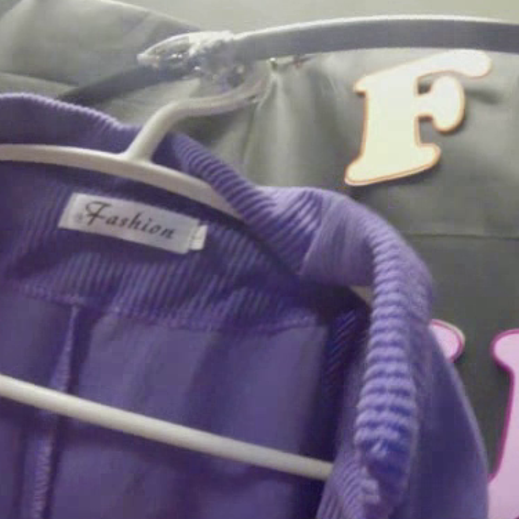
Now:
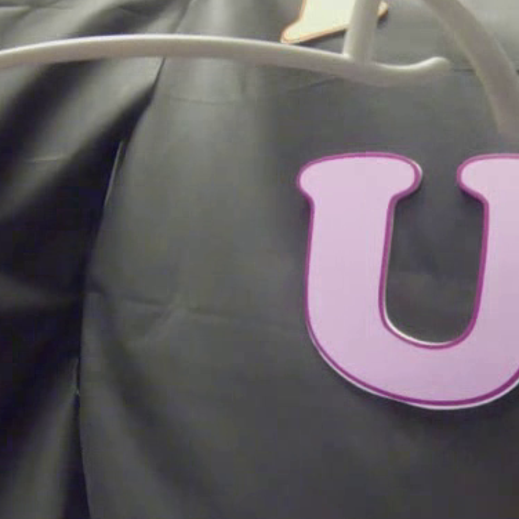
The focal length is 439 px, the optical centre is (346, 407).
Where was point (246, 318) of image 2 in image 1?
hidden
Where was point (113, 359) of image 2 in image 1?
hidden
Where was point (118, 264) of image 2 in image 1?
hidden
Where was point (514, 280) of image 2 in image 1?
out of view
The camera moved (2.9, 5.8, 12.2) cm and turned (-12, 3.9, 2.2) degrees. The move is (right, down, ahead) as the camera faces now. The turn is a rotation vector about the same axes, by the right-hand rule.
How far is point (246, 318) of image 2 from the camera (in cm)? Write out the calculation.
Match in image 1: hidden, so can't triangulate
Estimated depth: about 48.7 cm
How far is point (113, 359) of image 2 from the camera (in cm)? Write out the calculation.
Match in image 1: hidden, so can't triangulate
Estimated depth: about 55.8 cm
